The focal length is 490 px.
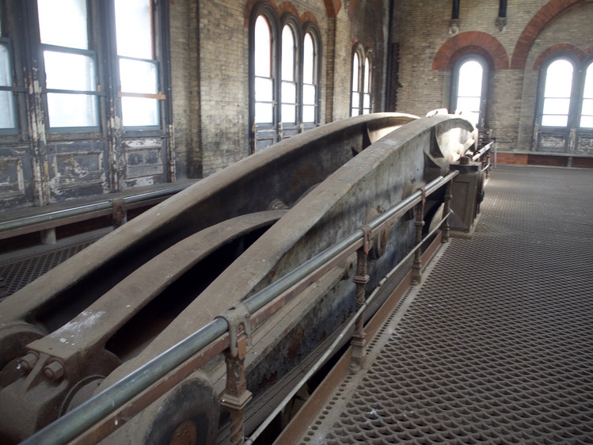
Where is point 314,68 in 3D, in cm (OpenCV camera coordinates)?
(47, -397, 1262)

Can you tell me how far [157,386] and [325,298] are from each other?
73.4 inches

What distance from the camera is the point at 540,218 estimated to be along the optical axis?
608 cm

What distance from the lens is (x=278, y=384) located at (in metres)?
2.57

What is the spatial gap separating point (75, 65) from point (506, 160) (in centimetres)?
1403

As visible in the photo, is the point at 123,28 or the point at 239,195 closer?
the point at 239,195

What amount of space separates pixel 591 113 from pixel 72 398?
17336mm

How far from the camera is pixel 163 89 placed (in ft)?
25.3

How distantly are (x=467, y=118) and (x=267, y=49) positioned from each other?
208 inches

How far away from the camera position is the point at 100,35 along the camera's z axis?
6488 mm

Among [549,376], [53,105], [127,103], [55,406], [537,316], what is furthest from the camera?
[127,103]

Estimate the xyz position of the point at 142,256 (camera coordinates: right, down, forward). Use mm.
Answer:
(-895, 200, 2842)

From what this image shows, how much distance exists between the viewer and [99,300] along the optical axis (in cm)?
231

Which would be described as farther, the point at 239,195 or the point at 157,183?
the point at 157,183

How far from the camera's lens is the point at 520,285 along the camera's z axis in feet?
11.9

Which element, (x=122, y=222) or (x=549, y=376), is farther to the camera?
(x=122, y=222)

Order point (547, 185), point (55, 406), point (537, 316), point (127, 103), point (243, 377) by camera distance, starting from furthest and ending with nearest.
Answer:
point (547, 185), point (127, 103), point (537, 316), point (55, 406), point (243, 377)

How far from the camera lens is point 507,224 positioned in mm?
5598

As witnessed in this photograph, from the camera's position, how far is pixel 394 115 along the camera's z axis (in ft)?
17.9

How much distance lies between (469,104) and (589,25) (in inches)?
158

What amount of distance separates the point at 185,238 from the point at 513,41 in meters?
16.0

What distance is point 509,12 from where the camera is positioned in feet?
51.4

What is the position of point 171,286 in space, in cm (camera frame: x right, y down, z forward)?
(-71, 36, 280)
